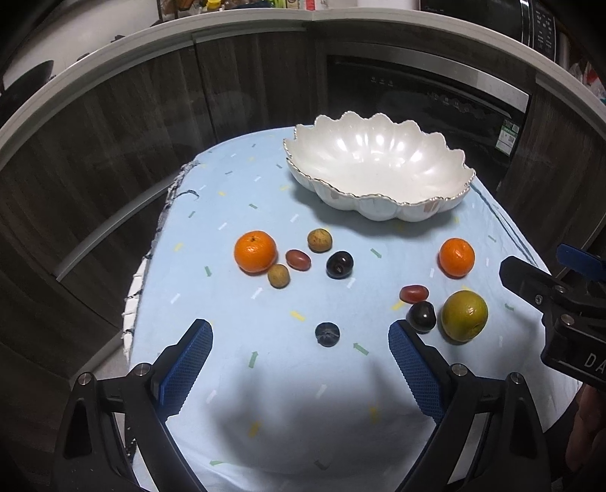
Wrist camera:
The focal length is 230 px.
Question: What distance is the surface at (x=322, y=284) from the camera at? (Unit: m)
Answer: about 0.24 m

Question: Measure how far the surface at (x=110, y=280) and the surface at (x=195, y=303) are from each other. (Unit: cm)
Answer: about 51 cm

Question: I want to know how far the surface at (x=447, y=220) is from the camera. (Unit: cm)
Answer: about 28 cm

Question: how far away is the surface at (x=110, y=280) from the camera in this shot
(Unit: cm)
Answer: about 50 cm

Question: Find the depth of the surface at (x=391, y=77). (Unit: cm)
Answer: about 45 cm

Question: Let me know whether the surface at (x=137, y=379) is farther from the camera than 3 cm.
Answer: yes

